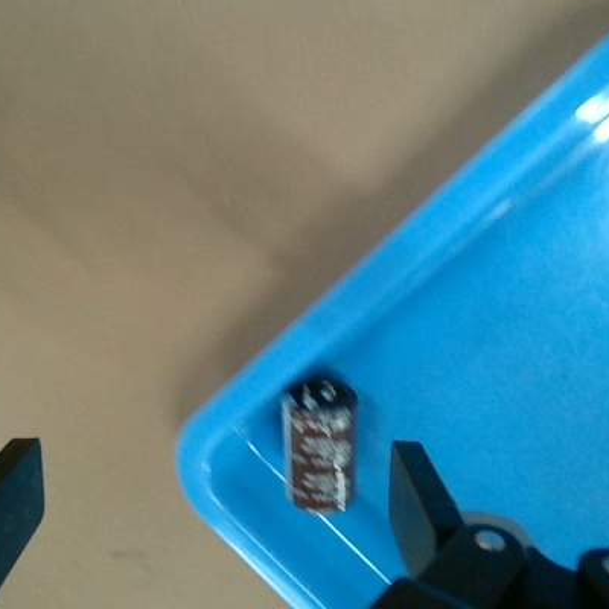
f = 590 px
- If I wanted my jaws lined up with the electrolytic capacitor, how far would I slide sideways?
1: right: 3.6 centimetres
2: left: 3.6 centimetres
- 1
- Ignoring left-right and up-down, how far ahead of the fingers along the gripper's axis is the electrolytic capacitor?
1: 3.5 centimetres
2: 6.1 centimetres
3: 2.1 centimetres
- 2
